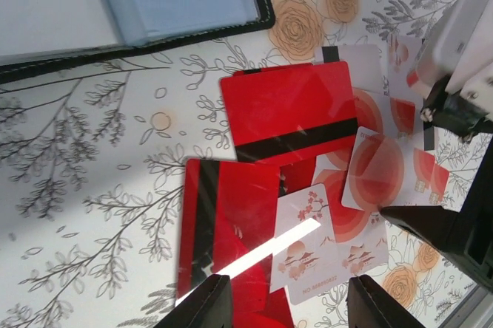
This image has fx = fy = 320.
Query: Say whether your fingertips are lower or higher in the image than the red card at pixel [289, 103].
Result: Lower
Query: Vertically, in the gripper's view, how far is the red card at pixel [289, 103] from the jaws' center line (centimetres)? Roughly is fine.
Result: Up by 3 cm
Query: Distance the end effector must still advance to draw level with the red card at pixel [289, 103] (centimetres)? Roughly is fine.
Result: 12 cm
